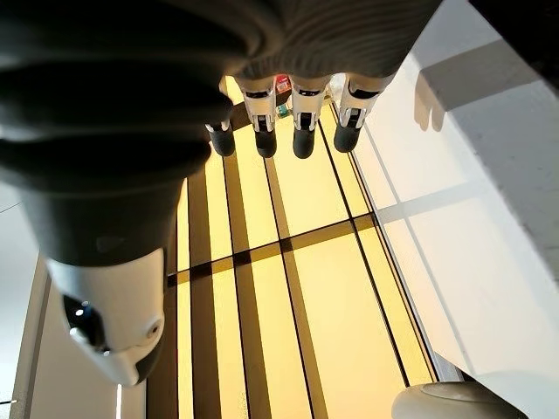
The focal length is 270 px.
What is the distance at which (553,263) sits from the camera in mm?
90

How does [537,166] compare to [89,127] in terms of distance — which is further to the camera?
[537,166]

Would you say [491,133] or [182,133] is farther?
[491,133]

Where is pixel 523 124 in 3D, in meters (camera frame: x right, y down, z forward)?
(0.098, -0.038, 0.105)

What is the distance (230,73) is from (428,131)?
125 millimetres

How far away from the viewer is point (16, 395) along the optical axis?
0.55m

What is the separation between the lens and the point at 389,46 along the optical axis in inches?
3.00

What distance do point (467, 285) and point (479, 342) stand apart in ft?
0.21

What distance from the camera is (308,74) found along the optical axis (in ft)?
0.29

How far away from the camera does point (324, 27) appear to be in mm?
68

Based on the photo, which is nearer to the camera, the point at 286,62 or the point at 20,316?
the point at 286,62

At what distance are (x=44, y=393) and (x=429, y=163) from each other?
0.82 metres

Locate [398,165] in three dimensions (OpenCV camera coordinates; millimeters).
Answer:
(119, -52, 249)

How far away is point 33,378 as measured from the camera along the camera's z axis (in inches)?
22.97

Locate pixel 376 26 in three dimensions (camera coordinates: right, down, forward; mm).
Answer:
(28, -49, 69)

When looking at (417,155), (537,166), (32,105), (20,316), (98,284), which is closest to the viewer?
(32,105)

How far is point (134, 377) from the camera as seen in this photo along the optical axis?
88 millimetres

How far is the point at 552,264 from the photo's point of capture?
0.09m

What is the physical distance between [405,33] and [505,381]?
9.13 inches

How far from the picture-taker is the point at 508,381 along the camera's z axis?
177mm

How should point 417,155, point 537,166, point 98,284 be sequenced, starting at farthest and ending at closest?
point 417,155
point 537,166
point 98,284

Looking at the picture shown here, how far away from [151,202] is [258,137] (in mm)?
123

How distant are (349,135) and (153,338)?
132mm
